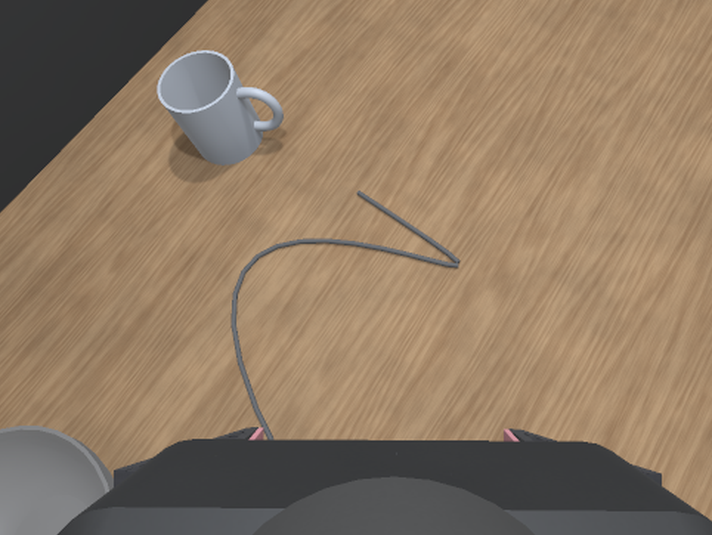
Seen from the wrist camera, the mug near (225, 118) is offset from the fingertips by 14.7 centimetres left.
The along-axis distance from the fingertips to the mug near (225, 118) works out to 27.3 centimetres.
To center the spot at pixel (469, 238) on the tool axis, the gripper moves 8.5 centimetres right and 9.5 centimetres up.
In the wrist camera view, aligning the jaws with the spot at pixel (14, 520) takes a move of 30.6 centimetres left and 14.6 centimetres down.
To face the mug near (225, 118) head-on, the arm should shift in its camera frame up.
Taken left-right from the claw, the spot at pixel (386, 351) is located 0.6 centimetres right.
